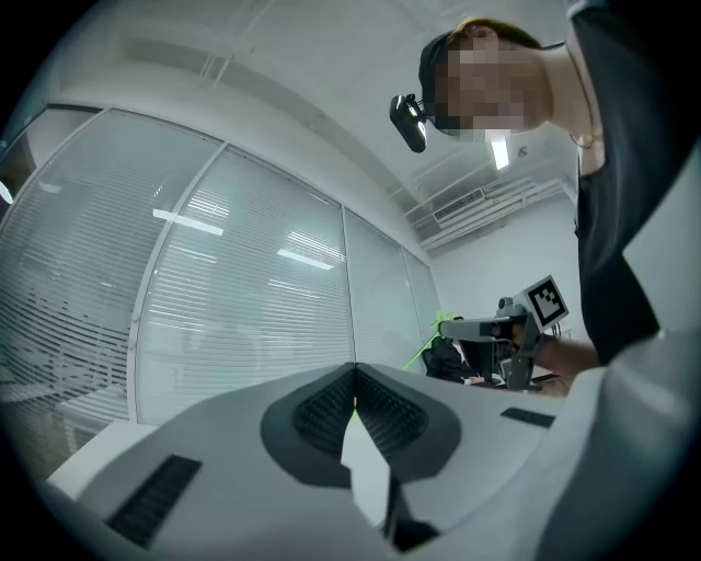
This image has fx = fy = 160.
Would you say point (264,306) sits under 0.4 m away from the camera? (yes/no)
No
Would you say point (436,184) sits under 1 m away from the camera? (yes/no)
No
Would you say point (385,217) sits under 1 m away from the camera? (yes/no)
No
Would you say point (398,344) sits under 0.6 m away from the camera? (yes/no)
No
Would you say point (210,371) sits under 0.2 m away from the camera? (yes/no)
No
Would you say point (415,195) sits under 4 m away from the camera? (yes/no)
Yes
